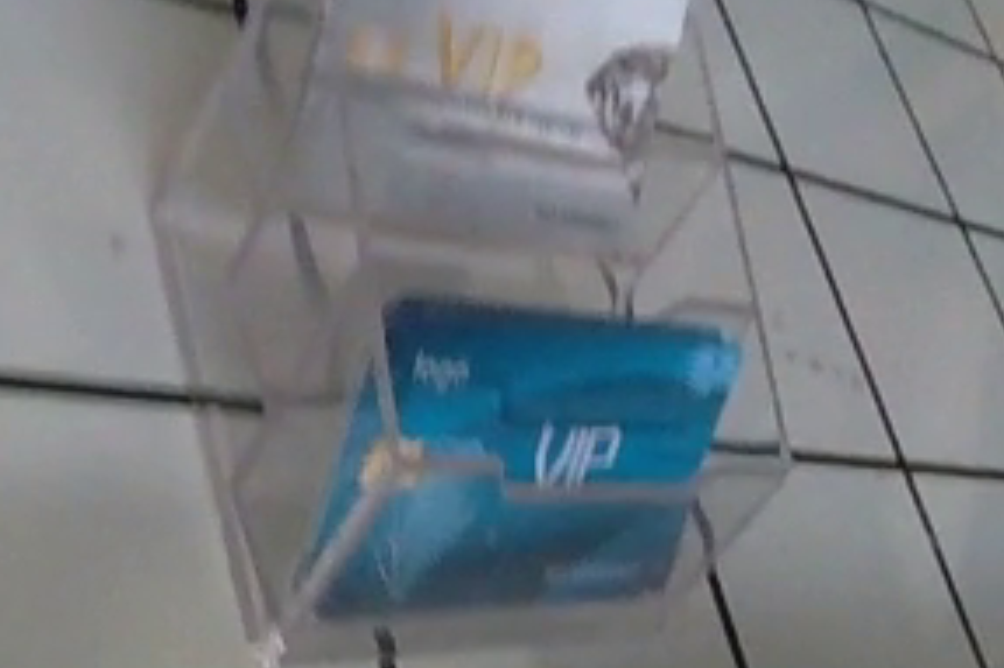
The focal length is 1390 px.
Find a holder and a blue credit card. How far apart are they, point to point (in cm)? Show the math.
Holder: at (334, 187), depth ≈ 24.5 cm
Blue credit card: at (568, 403), depth ≈ 25.1 cm
Gap in the image plane ≈ 5.7 cm
Depth gap = 25.1 − 24.5 = 0.6 cm
Distance = √(gap in the image plane² + depth gap²) = √(5.7² + 0.6²) = 5.7 cm
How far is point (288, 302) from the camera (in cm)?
26.8
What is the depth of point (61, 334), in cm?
24.1
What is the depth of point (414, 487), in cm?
23.0
